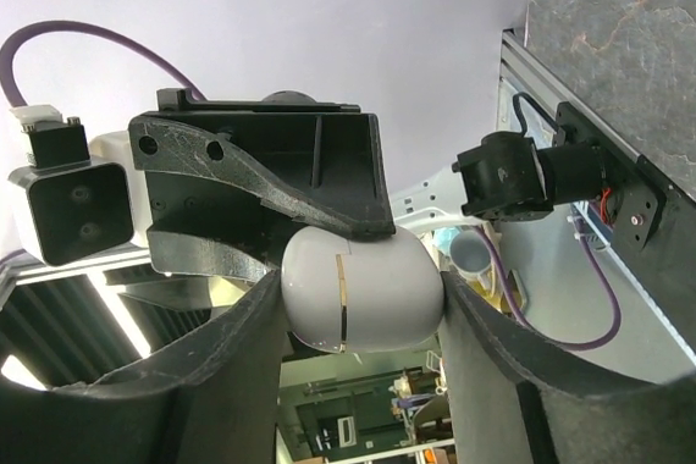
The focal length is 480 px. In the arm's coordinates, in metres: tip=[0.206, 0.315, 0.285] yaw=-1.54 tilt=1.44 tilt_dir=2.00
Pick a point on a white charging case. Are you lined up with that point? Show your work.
White charging case: pixel (355, 296)
Spot straight below the gripper: right of the picture
Offset right in the picture ≈ 0.008 m, after correcting for the viewing angle (in raw pixels, the point is left of the landing spot)
Offset up in the picture ≈ 0.021 m
Picture right, in the arm's axes = (cos(yaw), sin(yaw)) = (cos(-1.54), sin(-1.54)) = (0.031, -1.000)
Picture up, in the arm's axes = (-sin(yaw), cos(yaw)) = (1.000, 0.031)
Move = offset right × picture right + offset up × picture up = 0.008 × (0.031, -1.000) + 0.021 × (1.000, 0.031) = (0.021, -0.007) m
New position = tip + move = (0.206, 0.315) + (0.021, -0.007) = (0.227, 0.308) m
Length of the move = √(0.021² + (-0.007)²) = 0.022 m
Lined up (within 0.02 m)? 0.022 ≥ 0.02, so no
